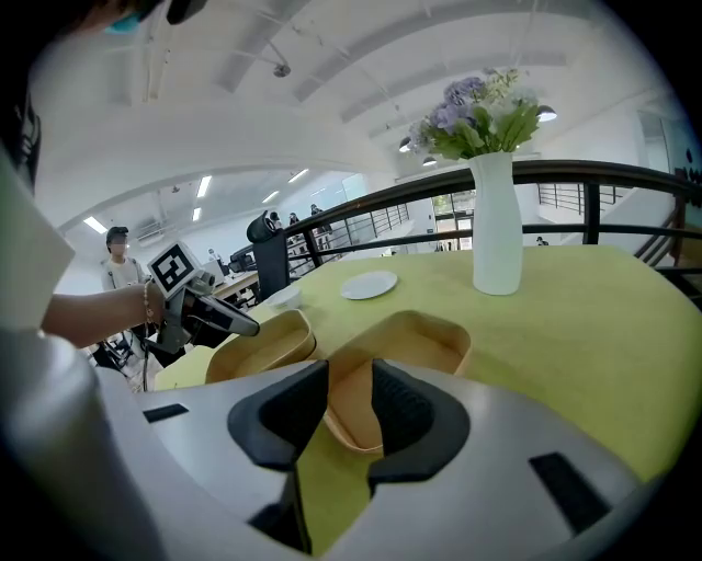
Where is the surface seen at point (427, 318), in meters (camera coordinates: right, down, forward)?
(0.104, 0.055, 0.204)

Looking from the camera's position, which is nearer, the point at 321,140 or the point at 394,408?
the point at 394,408

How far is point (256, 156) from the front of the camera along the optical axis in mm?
2040

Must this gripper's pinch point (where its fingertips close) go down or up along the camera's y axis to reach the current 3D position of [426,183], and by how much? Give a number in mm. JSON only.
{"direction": "up", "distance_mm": 402}

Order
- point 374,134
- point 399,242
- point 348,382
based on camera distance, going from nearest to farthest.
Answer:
point 348,382 → point 399,242 → point 374,134

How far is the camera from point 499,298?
22.8 centimetres

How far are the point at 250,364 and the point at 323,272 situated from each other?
46.5 cm

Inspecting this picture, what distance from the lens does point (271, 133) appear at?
214.1 cm

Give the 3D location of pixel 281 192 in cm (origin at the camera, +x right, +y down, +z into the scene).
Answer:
(-209.7, -265.6, 463.8)

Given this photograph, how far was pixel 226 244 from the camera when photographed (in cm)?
393.1

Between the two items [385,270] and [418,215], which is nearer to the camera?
[385,270]

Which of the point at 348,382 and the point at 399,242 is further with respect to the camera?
the point at 399,242

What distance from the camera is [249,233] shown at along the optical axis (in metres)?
1.084

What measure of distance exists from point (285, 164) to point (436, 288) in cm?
320.5

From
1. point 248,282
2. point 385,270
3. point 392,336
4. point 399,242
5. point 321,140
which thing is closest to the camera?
point 392,336

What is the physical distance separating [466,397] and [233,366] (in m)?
0.323

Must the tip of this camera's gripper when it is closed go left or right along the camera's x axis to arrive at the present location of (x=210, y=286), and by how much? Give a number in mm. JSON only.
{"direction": "left", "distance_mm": 231}

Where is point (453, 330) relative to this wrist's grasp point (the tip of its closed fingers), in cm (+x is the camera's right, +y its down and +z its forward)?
(13.1, 1.0, 6.5)

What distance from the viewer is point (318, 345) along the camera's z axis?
0.886 feet

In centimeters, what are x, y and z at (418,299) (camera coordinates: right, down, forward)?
(13.8, 4.5, 31.1)

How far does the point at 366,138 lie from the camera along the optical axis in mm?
4094

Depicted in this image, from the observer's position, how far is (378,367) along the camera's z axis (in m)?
0.091

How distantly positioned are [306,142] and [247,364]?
12.532 feet

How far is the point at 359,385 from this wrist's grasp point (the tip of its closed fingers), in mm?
107

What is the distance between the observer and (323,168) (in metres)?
3.163

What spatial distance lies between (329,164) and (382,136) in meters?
2.255

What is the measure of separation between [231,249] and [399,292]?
16.473ft
